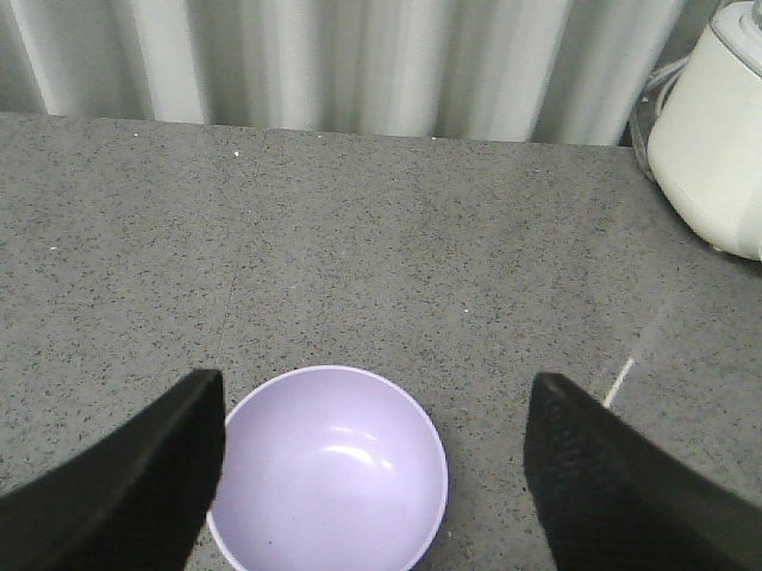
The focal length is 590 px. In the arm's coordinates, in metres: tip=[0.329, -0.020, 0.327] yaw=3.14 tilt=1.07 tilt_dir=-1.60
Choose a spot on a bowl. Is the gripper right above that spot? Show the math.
Bowl: at (335, 478)
Going straight down, the gripper lands: below the image
Offset right in the image ≈ -0.006 m
Offset up in the image ≈ 0.086 m
Image right, in the arm's axes = (cos(yaw), sin(yaw)) = (cos(3.14), sin(3.14)) = (-1.000, 0.002)
Image up, in the arm's axes = (-sin(yaw), cos(yaw)) = (-0.002, -1.000)
Move = offset right * image right + offset up * image up = -0.006 * (-1.000, 0.002) + 0.086 * (-0.002, -1.000) = (0.006, -0.086) m
Target = tip + move = (0.329, -0.020) + (0.006, -0.086) = (0.335, -0.106) m
Length of the move = sqrt(0.006^2 + (-0.086)^2) = 0.086 m
Lined up (within 0.02 m)? 0.086 >= 0.02, so no
